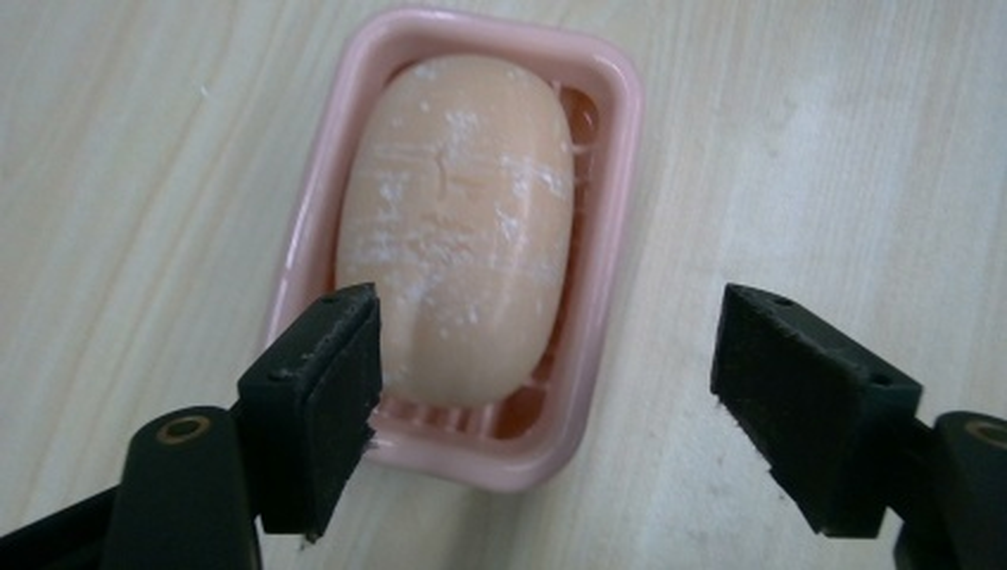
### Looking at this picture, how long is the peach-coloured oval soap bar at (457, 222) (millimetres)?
Around 89 mm, longest side.

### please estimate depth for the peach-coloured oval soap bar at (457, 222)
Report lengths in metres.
0.121 m or so.

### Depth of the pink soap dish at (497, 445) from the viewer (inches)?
5.1 in or so.

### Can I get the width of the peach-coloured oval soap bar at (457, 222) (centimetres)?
Roughly 5.6 cm.

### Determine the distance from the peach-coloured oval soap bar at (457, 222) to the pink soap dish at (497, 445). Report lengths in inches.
My estimate is 2.2 in.

